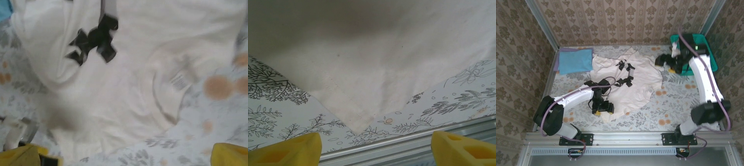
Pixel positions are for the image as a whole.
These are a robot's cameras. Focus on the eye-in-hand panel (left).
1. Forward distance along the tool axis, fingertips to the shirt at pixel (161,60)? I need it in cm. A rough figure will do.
25 centimeters
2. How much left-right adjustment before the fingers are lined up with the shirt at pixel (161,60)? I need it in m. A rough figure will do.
0.07 meters right
